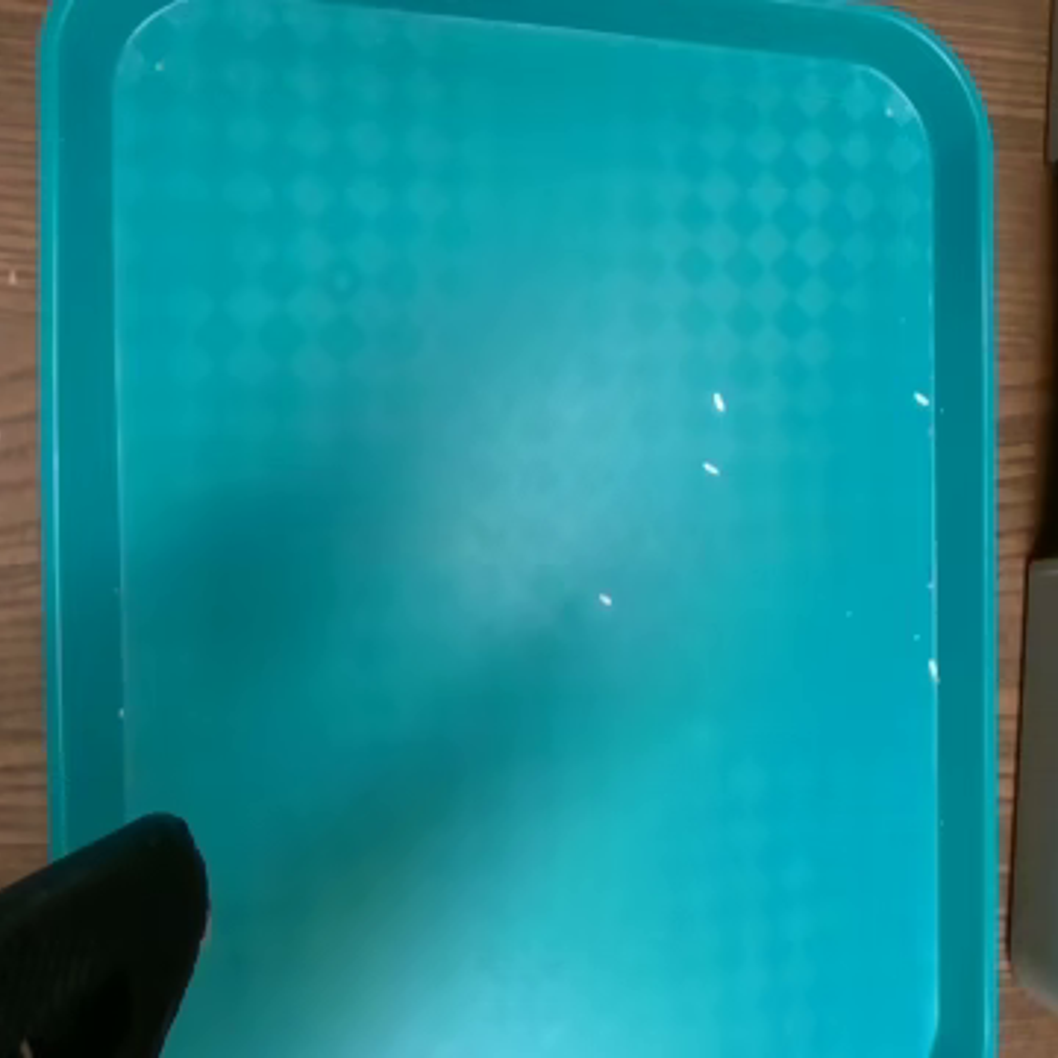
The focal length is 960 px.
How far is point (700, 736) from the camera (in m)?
0.328
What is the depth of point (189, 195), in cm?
28.6
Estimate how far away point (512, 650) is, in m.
0.312
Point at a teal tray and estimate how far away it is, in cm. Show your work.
Position in the image: (524, 539)
Edges: (45, 529), (994, 529)
Apparent size = 994 − 45 = 949 px
Real size ≈ 30.2 cm
Distance = focal length × real size / apparent size = 960 × 30.2 / 949 = 30.6 cm
